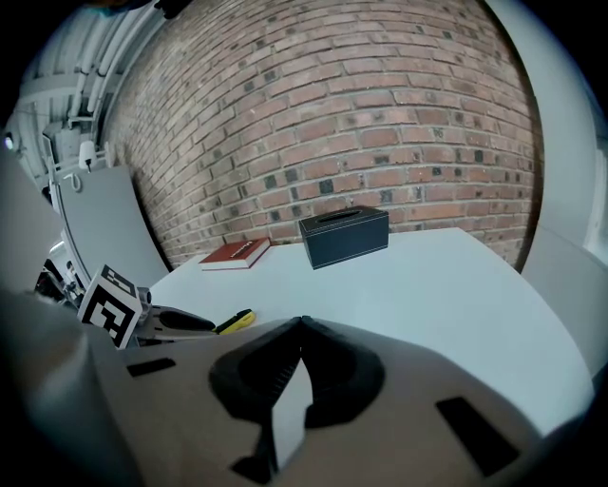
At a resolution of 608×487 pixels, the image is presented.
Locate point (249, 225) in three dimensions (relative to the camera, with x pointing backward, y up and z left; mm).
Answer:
(-534, 68, 214)

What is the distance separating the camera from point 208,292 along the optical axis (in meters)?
0.342

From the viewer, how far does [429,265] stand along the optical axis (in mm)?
231

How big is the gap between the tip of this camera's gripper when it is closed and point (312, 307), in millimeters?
138

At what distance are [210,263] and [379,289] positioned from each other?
1.664 feet

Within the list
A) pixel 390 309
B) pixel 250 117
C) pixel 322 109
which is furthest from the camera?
pixel 250 117

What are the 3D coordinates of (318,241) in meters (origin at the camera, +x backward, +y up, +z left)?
(-0.298, 0.005, -0.030)

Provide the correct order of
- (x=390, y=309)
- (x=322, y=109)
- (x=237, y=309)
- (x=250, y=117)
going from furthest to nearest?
(x=250, y=117)
(x=322, y=109)
(x=237, y=309)
(x=390, y=309)

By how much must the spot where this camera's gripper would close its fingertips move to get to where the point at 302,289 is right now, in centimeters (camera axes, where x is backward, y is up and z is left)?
(-17.3, -3.9, -0.3)

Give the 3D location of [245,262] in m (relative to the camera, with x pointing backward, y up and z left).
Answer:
(-0.401, -0.054, 0.173)

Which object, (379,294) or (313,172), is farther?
(313,172)

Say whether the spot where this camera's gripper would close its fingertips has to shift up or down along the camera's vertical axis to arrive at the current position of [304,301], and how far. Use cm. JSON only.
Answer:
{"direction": "down", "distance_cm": 5.2}

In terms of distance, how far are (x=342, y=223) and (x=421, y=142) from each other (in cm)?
34.1

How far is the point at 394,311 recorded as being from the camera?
179 millimetres

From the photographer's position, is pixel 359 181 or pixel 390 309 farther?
pixel 359 181

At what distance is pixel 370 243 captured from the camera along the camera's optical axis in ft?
1.043

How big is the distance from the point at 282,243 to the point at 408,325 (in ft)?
1.489

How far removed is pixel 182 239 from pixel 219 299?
63.6 cm

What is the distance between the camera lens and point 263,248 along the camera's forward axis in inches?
19.32

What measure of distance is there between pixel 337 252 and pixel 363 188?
0.216m

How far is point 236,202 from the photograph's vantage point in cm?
50.4

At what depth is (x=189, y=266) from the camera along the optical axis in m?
0.560

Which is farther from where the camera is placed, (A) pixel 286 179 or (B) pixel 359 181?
(A) pixel 286 179

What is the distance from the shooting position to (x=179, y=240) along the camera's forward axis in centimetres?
69.2

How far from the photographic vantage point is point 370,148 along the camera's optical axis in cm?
33.2

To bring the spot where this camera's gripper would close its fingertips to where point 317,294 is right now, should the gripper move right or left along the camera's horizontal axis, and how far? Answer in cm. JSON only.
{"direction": "right", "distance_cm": 3.1}

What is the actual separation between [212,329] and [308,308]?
16.9 centimetres
